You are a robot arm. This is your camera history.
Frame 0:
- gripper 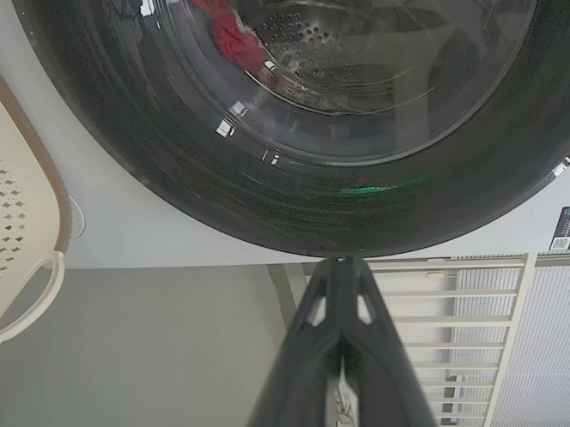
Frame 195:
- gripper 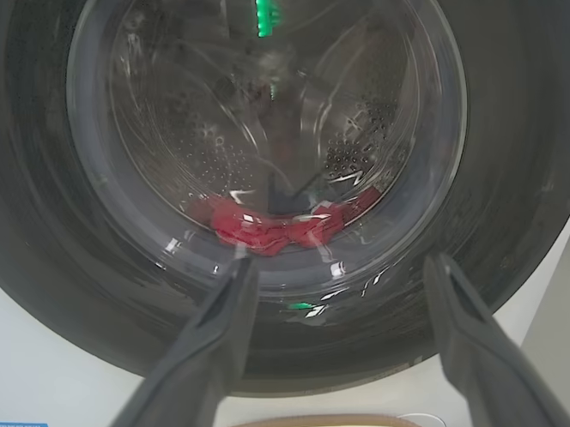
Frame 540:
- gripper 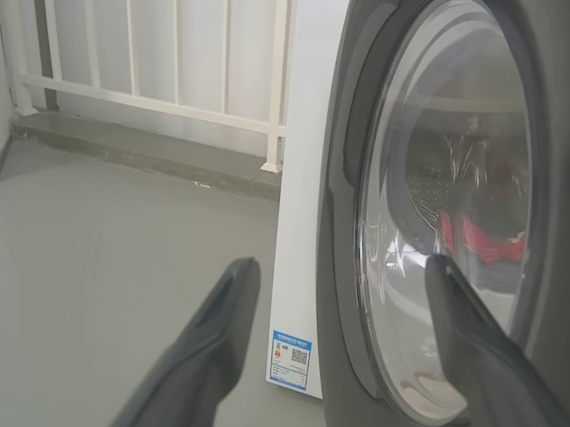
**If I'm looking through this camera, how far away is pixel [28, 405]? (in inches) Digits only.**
27.6

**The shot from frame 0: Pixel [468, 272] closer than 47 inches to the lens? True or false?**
False

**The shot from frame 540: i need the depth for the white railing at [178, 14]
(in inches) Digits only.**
60.2

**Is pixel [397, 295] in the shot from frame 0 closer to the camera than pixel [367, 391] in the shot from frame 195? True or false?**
False

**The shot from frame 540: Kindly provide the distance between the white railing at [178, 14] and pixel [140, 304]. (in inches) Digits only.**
41.6

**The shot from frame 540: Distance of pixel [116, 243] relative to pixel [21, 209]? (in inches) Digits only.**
15.4

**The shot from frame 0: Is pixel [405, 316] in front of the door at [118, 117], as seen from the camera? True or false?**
False

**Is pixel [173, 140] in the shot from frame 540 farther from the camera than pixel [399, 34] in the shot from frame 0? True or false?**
True

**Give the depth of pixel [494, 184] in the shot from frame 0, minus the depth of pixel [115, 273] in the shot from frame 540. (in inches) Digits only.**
-28.2

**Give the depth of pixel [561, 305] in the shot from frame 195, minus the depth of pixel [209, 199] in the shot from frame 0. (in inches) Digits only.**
20.4

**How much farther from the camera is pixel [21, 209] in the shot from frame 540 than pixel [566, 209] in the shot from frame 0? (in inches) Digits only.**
37.5

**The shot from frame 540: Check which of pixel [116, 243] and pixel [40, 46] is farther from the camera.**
pixel [40, 46]

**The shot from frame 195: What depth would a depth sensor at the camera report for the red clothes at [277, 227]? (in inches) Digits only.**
18.0

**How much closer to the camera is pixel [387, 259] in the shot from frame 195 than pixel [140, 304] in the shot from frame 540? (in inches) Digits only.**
22.6

